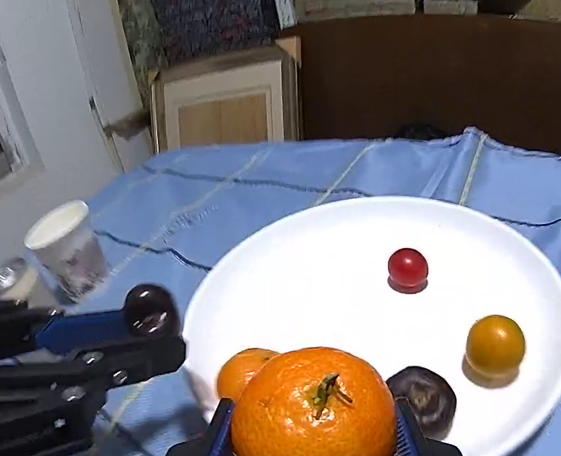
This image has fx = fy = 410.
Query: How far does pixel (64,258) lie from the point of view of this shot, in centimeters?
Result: Close to 35.3 cm.
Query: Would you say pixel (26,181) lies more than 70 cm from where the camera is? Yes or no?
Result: Yes
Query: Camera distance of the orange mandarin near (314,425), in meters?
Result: Somewhere near 0.090 m.
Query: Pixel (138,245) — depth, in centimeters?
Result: It's roughly 46.1 cm from the lens.
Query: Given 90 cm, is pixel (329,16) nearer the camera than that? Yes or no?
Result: No
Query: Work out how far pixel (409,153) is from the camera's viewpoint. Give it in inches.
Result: It's roughly 19.9 in from the lens.
